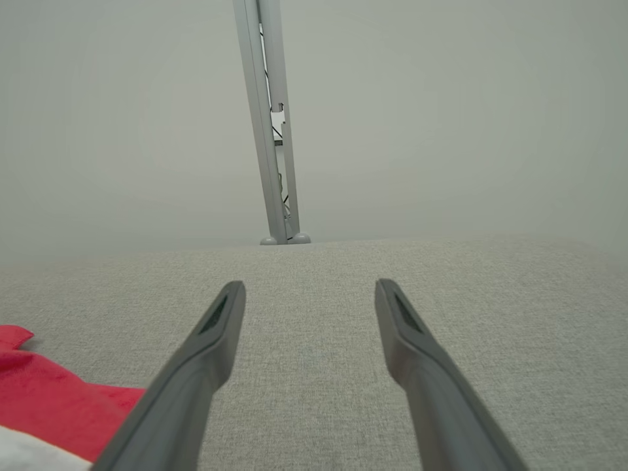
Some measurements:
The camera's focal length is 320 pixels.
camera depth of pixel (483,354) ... 22 cm
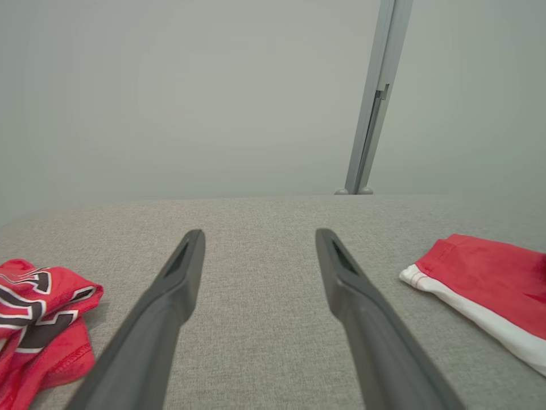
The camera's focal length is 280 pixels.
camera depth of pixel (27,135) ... 61 cm
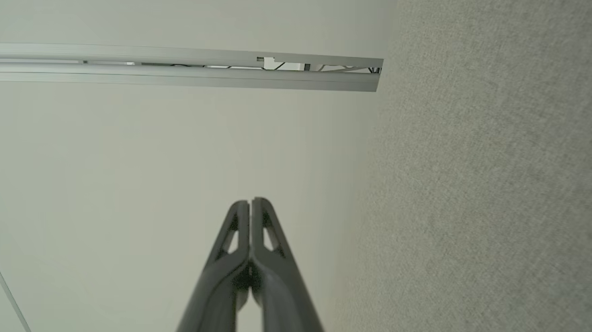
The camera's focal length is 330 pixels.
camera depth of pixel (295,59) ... 69 cm
